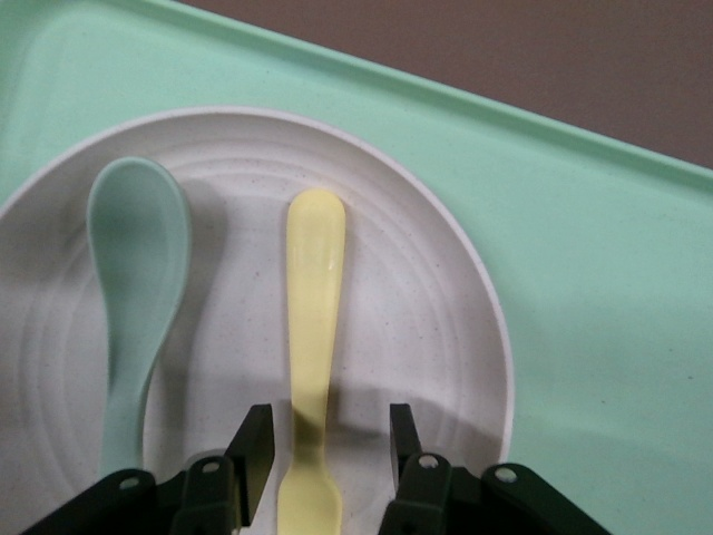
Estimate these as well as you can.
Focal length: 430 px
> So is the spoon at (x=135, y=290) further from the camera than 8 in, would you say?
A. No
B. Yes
A
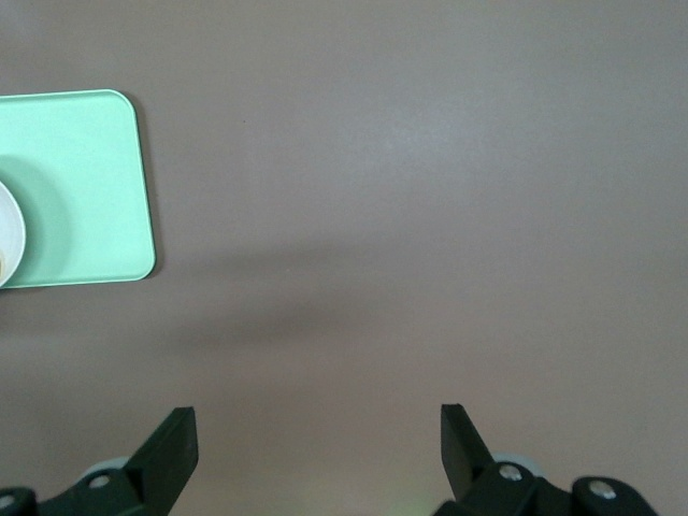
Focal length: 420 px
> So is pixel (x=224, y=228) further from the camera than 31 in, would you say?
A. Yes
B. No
B
